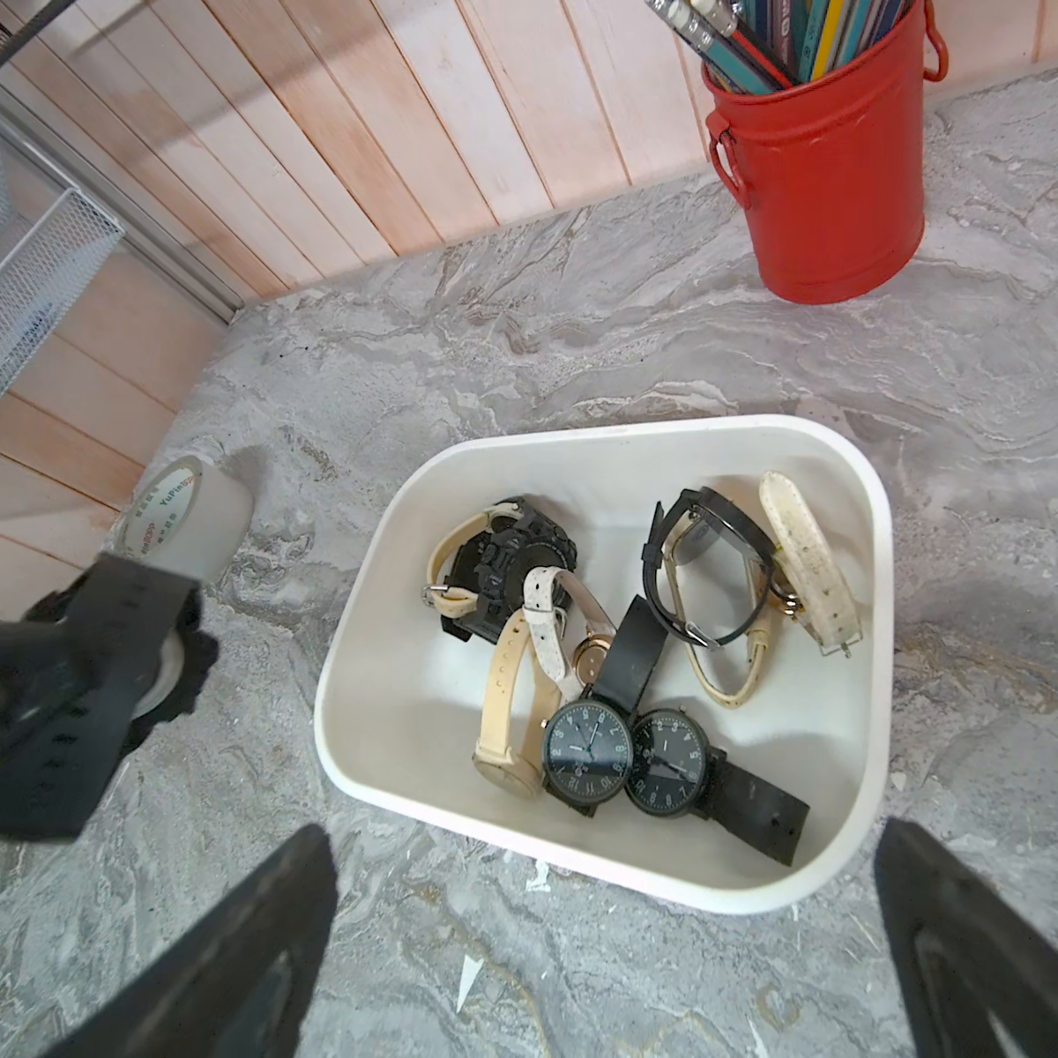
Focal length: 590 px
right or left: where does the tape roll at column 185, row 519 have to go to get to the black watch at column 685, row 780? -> Right
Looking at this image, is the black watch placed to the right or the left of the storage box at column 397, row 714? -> Right
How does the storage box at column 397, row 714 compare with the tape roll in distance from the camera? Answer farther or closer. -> Closer
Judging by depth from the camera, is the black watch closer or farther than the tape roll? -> Closer
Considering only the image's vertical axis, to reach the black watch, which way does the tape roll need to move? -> Down
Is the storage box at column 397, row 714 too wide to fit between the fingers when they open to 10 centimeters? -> Yes
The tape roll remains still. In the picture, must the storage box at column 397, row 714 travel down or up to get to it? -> Up
